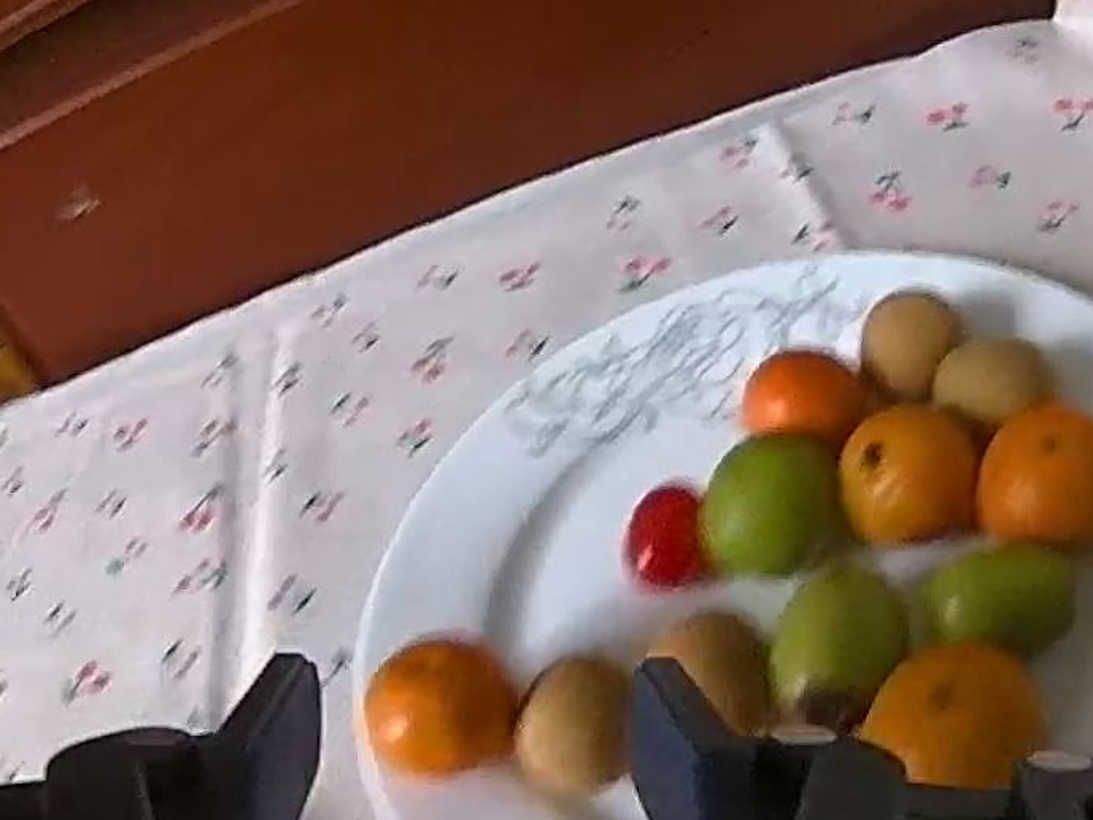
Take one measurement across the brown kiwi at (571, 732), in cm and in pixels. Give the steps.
Actual span ≈ 2.9 cm
Edges: (567, 797), (576, 656)
Span in pixels = √((576 - 567)² + (797 - 656)²) = 141 px
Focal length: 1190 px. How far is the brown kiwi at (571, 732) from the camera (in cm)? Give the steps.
Distance = focal length × actual span / span in pixels = 1190 × 2.9 / 141 = 24.5 cm
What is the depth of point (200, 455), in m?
0.393
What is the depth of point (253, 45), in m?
0.377
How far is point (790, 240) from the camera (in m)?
0.347
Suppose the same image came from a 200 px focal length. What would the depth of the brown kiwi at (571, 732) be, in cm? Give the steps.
Distance = focal length × actual span / span in pixels = 200 × 2.9 / 141 = 4.1 cm
